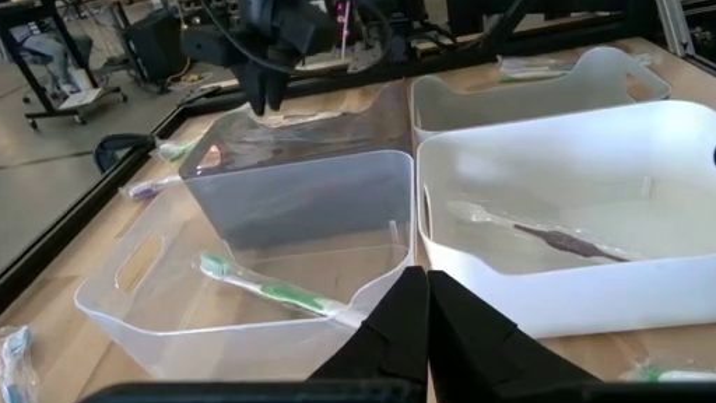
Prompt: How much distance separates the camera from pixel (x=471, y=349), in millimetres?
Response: roughly 67 mm

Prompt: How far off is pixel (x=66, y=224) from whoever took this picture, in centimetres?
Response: roughly 51.0 cm

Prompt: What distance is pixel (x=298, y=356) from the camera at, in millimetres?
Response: roughly 276 mm

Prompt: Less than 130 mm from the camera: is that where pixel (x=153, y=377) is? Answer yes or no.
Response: no

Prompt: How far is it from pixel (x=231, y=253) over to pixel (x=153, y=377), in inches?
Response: roughly 5.1 in

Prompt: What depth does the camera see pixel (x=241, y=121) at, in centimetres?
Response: roughly 49.1 cm

